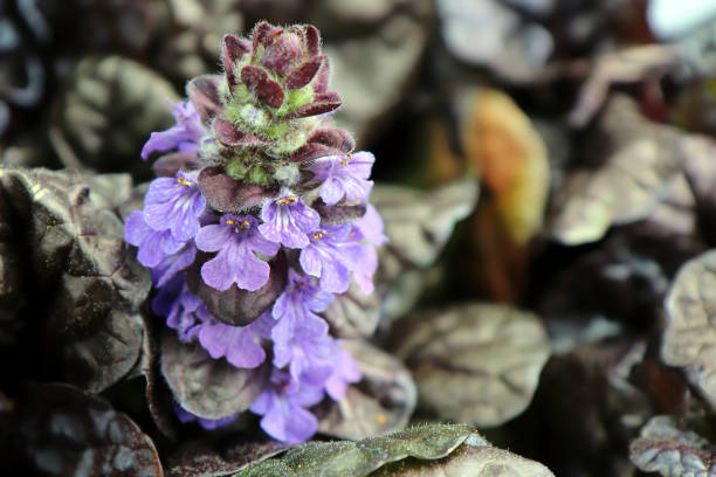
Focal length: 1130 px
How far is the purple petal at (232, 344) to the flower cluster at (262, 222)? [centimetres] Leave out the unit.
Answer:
1.8
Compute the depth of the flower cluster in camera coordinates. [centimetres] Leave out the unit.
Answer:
15.3
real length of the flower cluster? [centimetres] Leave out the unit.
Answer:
5.5
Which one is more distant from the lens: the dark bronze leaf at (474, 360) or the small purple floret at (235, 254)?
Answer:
dark bronze leaf
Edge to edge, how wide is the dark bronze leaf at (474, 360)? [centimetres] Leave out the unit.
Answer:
2.0
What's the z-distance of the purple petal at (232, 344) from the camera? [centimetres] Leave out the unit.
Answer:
15.7
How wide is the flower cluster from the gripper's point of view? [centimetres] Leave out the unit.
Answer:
3.4
